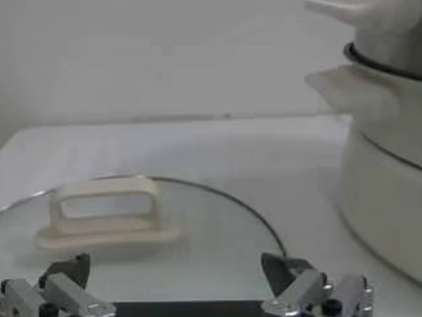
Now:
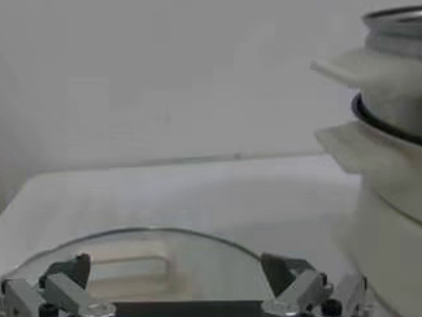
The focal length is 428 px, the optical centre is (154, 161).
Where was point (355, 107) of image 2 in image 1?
[347, 52]
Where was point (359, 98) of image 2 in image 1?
[351, 45]
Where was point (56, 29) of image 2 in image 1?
out of view
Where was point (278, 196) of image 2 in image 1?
[267, 152]
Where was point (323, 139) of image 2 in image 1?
[314, 82]
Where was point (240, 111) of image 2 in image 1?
[233, 68]
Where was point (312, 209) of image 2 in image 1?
[300, 164]
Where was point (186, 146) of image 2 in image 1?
[177, 103]
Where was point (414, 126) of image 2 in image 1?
[406, 61]
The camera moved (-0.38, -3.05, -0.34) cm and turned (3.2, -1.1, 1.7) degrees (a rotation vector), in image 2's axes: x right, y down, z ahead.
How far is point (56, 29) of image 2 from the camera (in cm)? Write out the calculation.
Same point in image 1: out of view, so can't triangulate
Estimated depth ≈ 60.6 cm
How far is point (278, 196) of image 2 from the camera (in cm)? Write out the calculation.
Same point in image 1: (267, 152)
Lens distortion: small
With the camera's turn undone = (267, 152) rotated by (-3.2, 1.1, -1.7) degrees = (276, 172)
Shift in y = 172 - 196 = -24 px
Pixels from centre = 172 - 161 = 11 px
Depth = (focal length · move down - pixels from centre · move ahead) / shift = (428 · (-3.05) - 11 · (-0.34)) / (-24) = (-1305.4 - (-3.74)) / (-24) = -1301.66 / (-24) = 54.2 cm
